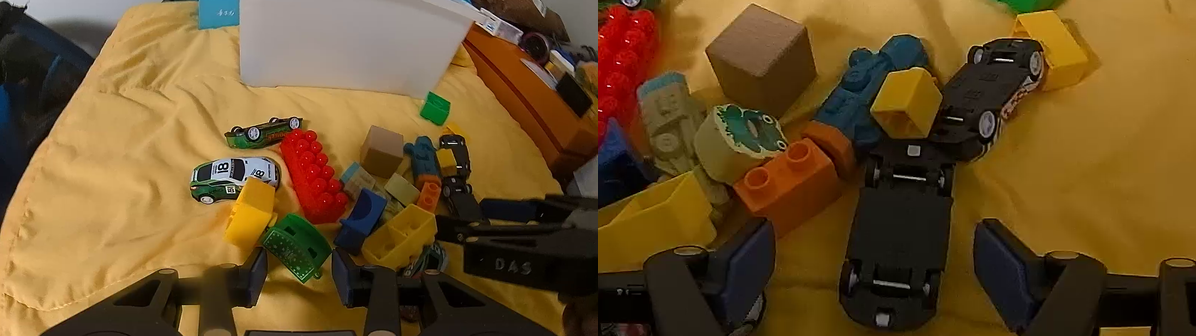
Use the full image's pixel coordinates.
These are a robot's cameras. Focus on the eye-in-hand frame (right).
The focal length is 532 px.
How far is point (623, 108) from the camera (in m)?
0.196
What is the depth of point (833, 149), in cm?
18.0
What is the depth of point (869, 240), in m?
0.159
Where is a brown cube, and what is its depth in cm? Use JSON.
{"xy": [762, 58], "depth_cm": 19.5}
